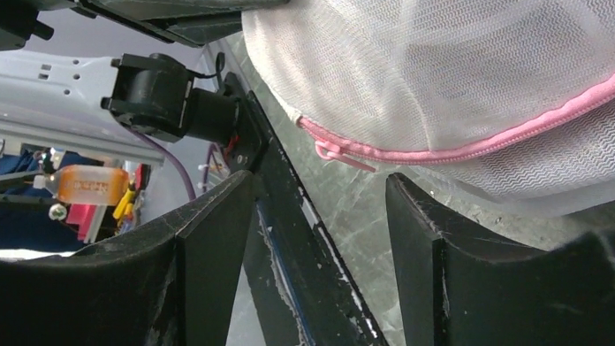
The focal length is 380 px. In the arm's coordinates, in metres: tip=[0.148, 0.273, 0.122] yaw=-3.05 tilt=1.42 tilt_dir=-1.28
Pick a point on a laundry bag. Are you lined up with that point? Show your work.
Laundry bag: pixel (477, 53)
Where the gripper would land if lowered straight down: (484, 220)
Offset right in the picture ≈ 0.067 m
Offset up in the picture ≈ 0.024 m
Picture right, in the arm's axes = (cos(yaw), sin(yaw)) = (cos(-3.05), sin(-3.05)) = (-0.996, -0.091)
Picture up, in the arm's axes = (-sin(yaw), cos(yaw)) = (0.091, -0.996)
Move = offset right × picture right + offset up × picture up = 0.067 × (-0.996, -0.091) + 0.024 × (0.091, -0.996) = (-0.065, -0.030) m
Goal = tip + move = (0.148, 0.273) + (-0.065, -0.030) = (0.083, 0.243) m
Distance to move = √((-0.065)² + (-0.030)²) = 0.072 m
Lined up (within 0.02 m)? 0.072 ≥ 0.02, so no
